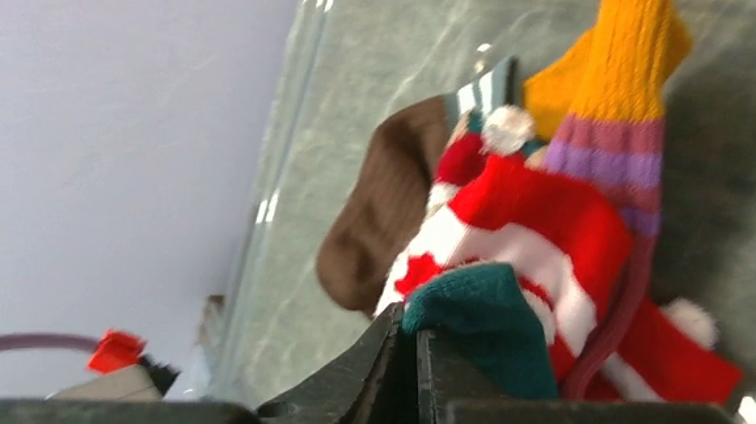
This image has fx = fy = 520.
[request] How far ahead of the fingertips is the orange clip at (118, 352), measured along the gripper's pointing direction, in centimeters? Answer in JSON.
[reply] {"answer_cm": 3.2}
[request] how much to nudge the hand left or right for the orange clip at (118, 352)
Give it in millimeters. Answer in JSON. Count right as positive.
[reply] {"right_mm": -138}
